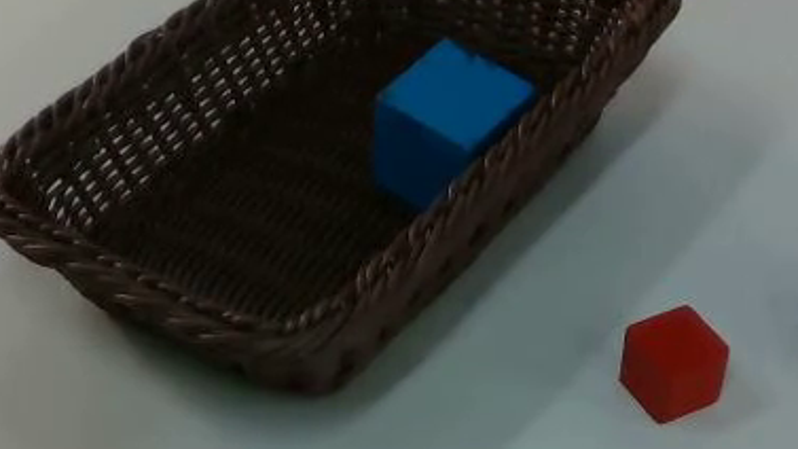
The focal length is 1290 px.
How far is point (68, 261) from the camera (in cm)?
49.0
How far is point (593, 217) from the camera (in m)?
0.584
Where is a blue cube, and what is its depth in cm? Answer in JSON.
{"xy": [449, 119], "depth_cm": 53.5}
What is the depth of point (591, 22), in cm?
61.1
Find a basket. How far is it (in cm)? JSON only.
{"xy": [178, 306], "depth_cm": 47.1}
